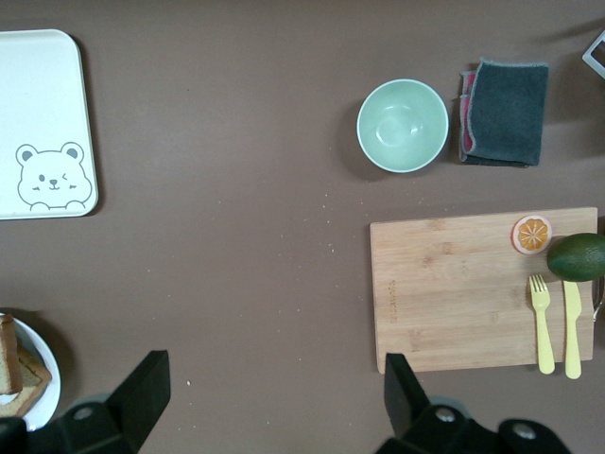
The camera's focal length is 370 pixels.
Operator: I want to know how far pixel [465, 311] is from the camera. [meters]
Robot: 0.554
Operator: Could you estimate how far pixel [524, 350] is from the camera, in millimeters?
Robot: 561
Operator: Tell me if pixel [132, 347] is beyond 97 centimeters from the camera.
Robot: no
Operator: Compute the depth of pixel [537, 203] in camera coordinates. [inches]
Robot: 21.3
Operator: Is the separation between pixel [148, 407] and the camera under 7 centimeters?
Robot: no
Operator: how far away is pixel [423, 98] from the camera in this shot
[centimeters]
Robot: 48.3
